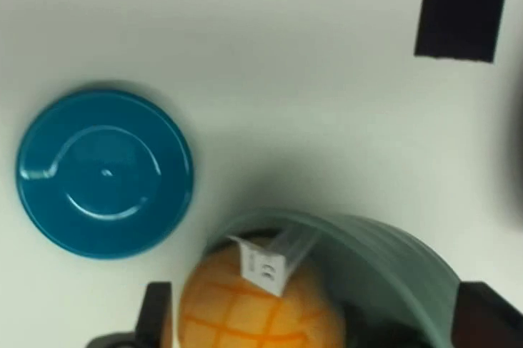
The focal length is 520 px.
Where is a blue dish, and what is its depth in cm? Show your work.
Position in the image: (103, 158)
Opposite edges: (16, 174), (192, 174)
Size in pixels = 192 - 16 = 176 px
Physical size ≈ 9.5 cm
Distance = focal length × physical size / size in pixels = 520 × 9.5 / 176 = 28.1 cm
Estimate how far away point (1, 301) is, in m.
0.315
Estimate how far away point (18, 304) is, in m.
0.317
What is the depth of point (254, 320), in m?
0.228
